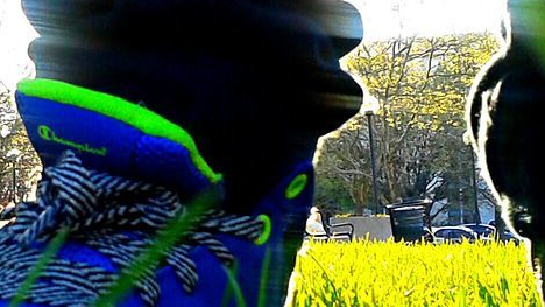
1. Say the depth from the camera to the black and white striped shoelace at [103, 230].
606 millimeters
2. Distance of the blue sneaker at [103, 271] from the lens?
574 millimeters
